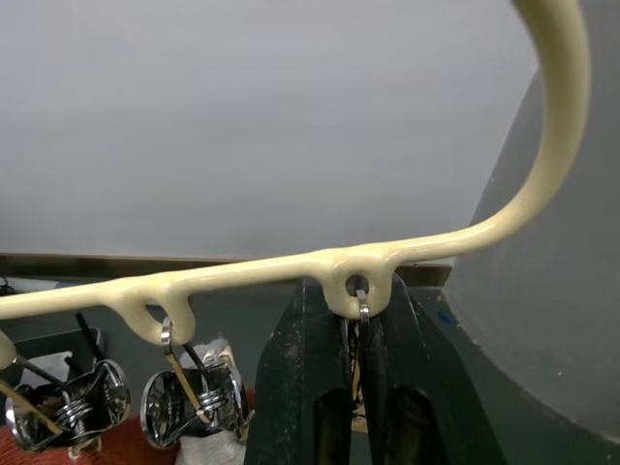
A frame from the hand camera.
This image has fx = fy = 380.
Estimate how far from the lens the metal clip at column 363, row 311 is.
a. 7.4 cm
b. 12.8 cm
a
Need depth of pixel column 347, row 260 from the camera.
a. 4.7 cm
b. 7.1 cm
b
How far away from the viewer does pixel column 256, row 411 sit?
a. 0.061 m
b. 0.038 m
a
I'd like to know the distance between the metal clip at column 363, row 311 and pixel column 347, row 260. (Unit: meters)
0.011 m.
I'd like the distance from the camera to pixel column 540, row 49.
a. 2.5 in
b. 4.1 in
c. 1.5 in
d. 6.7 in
a
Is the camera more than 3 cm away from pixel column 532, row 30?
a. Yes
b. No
a
